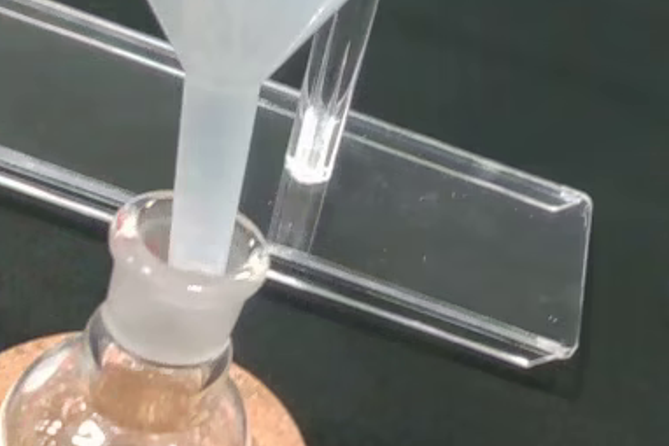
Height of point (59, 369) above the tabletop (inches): 2.0
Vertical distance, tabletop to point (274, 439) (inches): 1.2
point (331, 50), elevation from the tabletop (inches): 2.1
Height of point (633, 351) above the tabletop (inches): 0.0
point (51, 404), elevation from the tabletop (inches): 1.8
